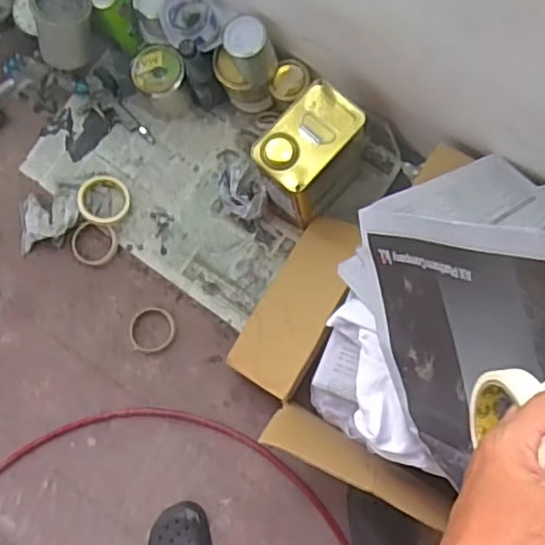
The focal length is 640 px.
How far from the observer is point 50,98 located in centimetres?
132.6

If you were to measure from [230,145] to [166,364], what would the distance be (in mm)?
446

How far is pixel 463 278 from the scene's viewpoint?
1.792ft

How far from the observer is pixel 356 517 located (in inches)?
43.03

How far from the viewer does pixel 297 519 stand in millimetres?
1135

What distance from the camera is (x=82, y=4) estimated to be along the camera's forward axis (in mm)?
1132

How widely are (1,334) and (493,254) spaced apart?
106.9cm

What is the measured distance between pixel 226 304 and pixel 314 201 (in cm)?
26.2

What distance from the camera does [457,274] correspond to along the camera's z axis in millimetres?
555

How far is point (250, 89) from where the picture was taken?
3.831 feet

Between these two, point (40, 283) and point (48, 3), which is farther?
point (40, 283)

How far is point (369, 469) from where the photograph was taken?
89.9 cm

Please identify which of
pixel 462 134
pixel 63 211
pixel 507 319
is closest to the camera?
pixel 507 319

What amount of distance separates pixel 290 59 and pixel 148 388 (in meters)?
0.65

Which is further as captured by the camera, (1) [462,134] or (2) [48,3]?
(2) [48,3]

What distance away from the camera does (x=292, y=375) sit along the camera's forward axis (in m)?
1.02

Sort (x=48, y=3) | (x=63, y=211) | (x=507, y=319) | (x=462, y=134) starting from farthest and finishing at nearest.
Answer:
(x=63, y=211) > (x=48, y=3) > (x=462, y=134) > (x=507, y=319)

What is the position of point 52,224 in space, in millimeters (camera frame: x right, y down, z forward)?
(-425, -93, 1253)

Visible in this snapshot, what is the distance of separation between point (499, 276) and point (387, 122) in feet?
2.25

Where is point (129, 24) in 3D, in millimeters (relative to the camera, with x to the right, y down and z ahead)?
(-262, -455, 1194)

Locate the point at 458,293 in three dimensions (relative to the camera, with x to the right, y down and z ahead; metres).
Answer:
(0.168, 0.019, 0.571)

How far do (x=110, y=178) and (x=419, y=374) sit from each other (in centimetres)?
81.0

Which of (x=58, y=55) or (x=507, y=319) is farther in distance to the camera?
(x=58, y=55)
